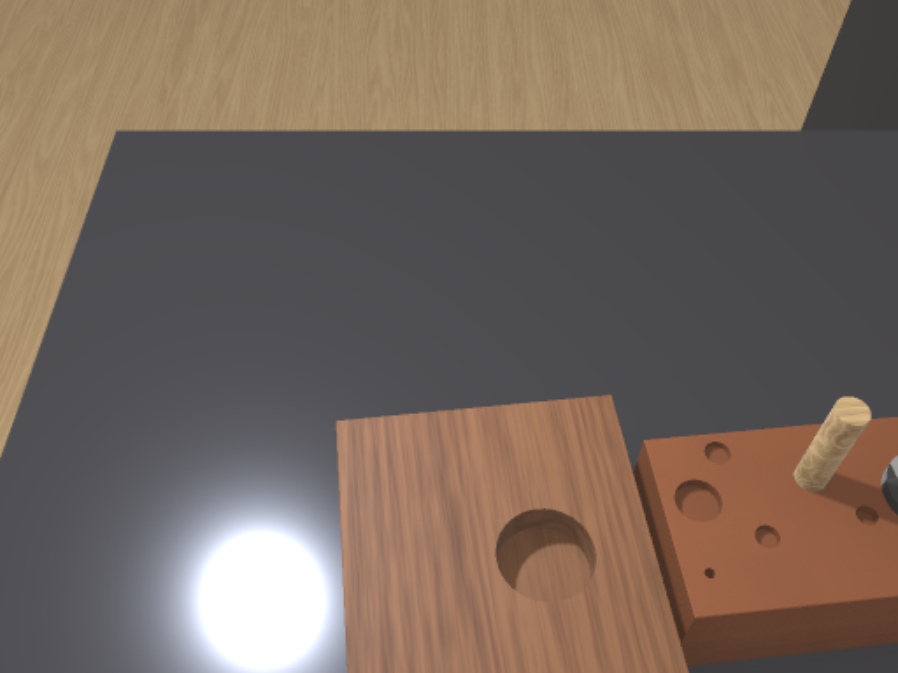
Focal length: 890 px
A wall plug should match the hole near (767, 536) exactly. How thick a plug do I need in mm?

about 13 mm

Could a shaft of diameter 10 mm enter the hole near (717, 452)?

yes

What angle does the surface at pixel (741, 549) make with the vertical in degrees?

about 90 deg

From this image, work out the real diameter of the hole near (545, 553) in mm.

about 54 mm

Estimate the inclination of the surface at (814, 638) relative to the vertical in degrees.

about 0 deg

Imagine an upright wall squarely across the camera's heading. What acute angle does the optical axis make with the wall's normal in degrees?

about 52 deg

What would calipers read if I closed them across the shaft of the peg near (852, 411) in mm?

about 18 mm

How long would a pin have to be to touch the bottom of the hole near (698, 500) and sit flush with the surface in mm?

about 7 mm

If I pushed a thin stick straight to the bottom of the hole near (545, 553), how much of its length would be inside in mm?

about 24 mm

